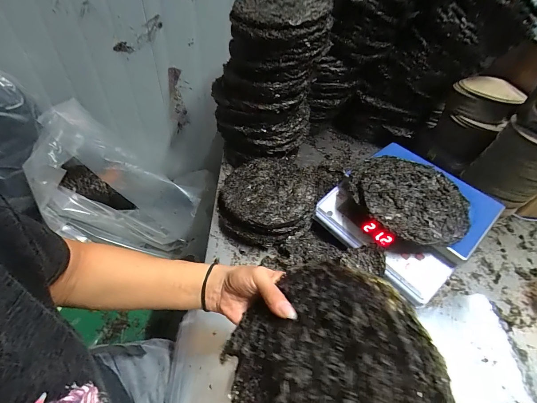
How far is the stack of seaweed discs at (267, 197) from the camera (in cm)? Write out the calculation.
Opposite edges: (217, 203), (316, 203)
Real size ≈ 22.7 cm
Size in pixels = 316 − 217 = 99 px
Focal length ≈ 280 px
Distance from the camera = focal length × real size ÷ size in pixels = 280 × 22.7 ÷ 99 = 64.2 cm
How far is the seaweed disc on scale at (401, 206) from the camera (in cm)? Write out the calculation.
Opposite edges: (362, 161), (462, 238)
Real size ≈ 25.1 cm
Size in pixels = √((462 − 362)² + (238 − 161)²) = 126 px
Distance from the camera = focal length × real size ÷ size in pixels = 280 × 25.1 ÷ 126 = 55.8 cm
